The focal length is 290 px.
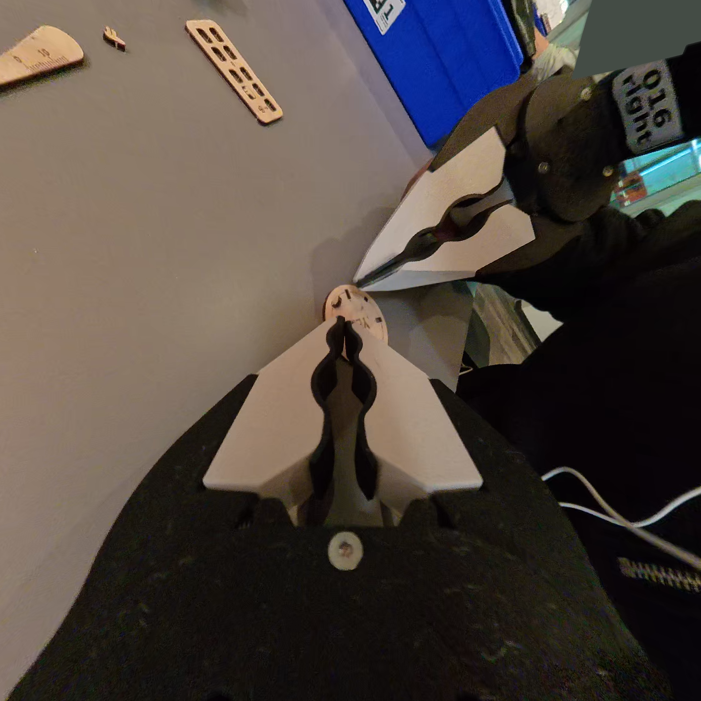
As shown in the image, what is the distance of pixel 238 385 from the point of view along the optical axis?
91 mm

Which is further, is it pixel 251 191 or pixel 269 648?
pixel 251 191

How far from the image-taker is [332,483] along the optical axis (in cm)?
14.1

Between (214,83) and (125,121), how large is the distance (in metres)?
0.06

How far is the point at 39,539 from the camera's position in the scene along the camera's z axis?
2.99 inches

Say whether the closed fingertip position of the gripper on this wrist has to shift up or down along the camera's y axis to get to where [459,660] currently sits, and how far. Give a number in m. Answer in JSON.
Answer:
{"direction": "down", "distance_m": 0.056}

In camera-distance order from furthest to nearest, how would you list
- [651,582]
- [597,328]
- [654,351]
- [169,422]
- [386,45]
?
[386,45] > [597,328] > [654,351] > [651,582] > [169,422]

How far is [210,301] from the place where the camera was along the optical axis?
12.3 cm

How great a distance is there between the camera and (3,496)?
7.4 cm

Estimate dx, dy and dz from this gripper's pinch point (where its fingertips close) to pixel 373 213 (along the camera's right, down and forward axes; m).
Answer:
(0.018, -0.093, 0.079)

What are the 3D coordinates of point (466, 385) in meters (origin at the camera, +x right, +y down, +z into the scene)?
(0.116, 0.035, 0.294)

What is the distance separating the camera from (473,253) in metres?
0.16

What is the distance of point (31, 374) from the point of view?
0.08 metres

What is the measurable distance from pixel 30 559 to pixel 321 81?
31.0 cm

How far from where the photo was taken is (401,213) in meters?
0.15

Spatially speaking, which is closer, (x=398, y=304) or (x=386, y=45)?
(x=398, y=304)

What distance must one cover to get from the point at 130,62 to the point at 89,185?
69mm

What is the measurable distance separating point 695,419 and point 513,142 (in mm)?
182

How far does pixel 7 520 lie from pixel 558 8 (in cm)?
285.1

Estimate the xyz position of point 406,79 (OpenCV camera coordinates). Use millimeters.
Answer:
(60, -291, 316)

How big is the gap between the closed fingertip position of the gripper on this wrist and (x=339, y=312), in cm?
2.2

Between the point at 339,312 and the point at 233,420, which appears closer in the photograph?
the point at 233,420

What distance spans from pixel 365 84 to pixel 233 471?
1.176 feet

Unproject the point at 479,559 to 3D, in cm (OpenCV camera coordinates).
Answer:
(2.2, 3.5, 4.9)

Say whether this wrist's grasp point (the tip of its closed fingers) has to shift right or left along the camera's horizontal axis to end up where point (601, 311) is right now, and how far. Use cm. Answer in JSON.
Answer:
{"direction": "right", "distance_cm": 20.8}

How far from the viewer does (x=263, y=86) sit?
176mm

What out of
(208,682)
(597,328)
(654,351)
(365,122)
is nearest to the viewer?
(208,682)
